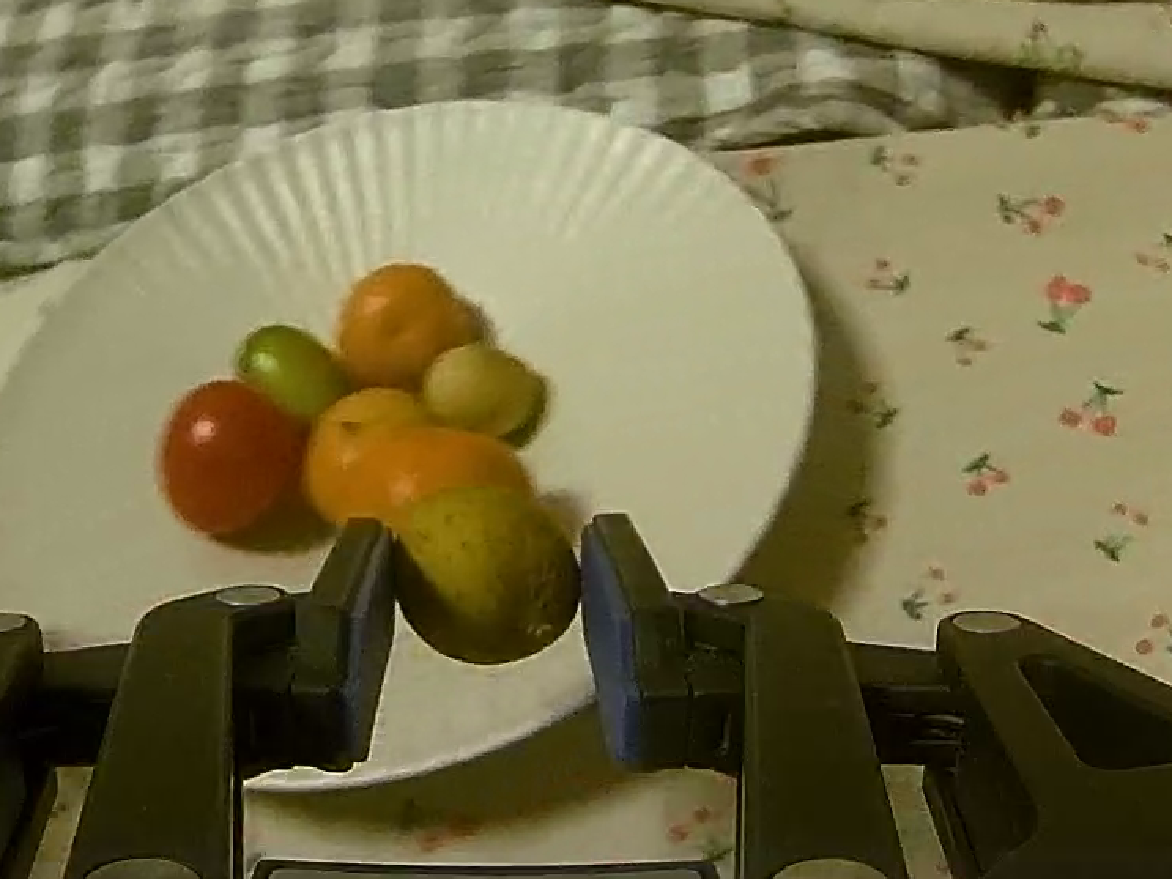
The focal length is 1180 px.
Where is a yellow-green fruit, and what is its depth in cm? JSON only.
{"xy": [490, 585], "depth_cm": 13.1}
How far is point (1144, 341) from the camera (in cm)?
25.9
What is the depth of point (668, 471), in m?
0.260
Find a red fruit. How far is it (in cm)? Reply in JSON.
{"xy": [229, 456], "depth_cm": 27.3}
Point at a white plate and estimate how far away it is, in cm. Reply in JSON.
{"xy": [613, 257], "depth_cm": 31.0}
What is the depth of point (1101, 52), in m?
0.311
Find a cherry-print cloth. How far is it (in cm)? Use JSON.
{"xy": [1138, 385], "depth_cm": 25.3}
